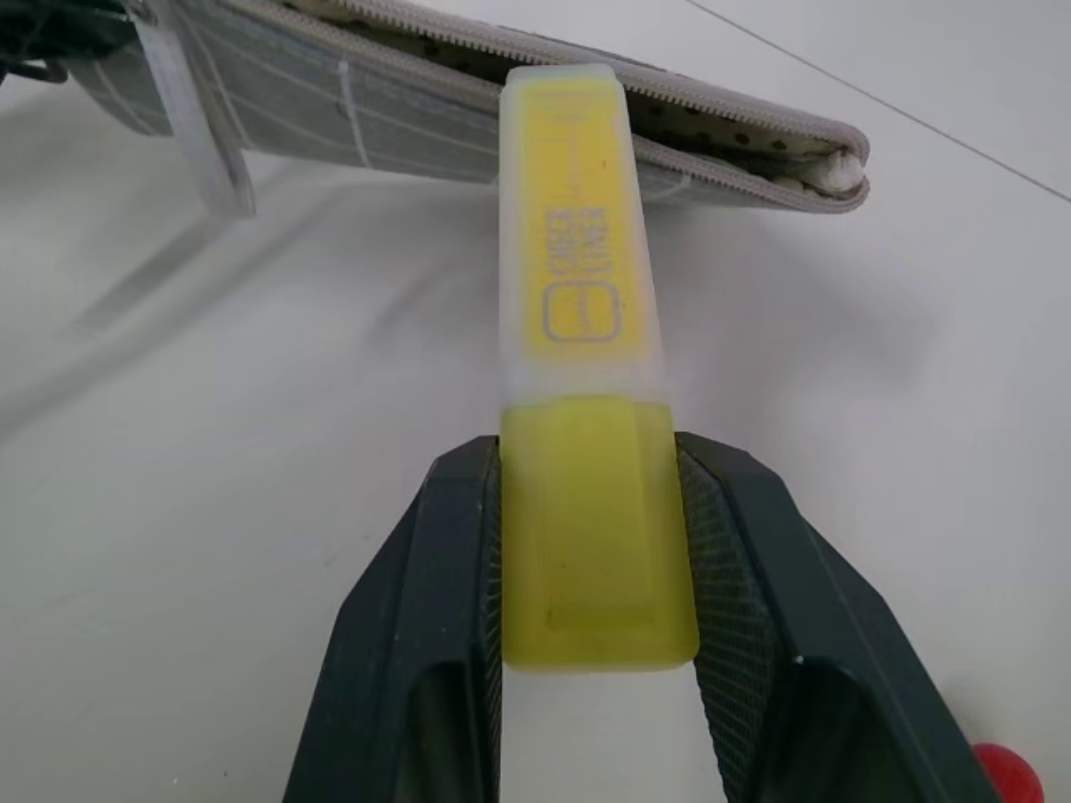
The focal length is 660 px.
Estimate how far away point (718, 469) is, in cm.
7.8
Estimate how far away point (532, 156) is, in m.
0.120
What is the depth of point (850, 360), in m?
0.212
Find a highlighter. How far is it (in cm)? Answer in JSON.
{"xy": [583, 417], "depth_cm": 8.9}
